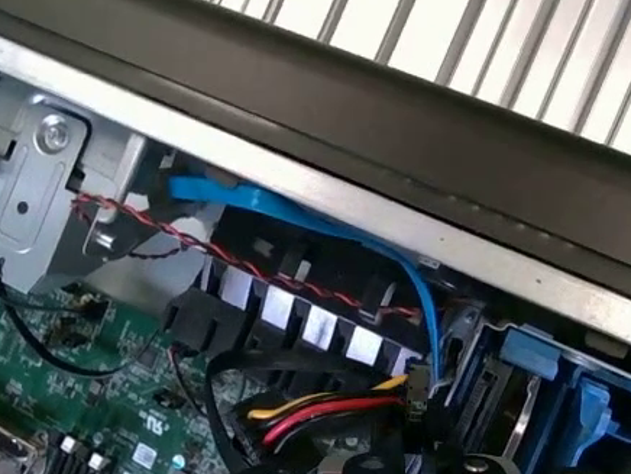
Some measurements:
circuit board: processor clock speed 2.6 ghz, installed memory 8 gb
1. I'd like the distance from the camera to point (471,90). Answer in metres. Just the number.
0.335
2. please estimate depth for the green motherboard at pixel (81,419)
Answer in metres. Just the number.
0.359
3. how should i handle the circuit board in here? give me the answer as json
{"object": "circuit board", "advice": ["turn off and unplug the power first", "ground yourself before touching it", "hold it by the edges"]}
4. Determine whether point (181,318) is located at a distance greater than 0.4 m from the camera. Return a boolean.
False
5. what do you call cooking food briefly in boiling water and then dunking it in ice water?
blanching
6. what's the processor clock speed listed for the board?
2.6 ghz
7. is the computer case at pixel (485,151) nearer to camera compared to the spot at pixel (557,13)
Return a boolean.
True
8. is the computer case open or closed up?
it's open, with the parts inside showing.
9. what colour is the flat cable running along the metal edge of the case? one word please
blue
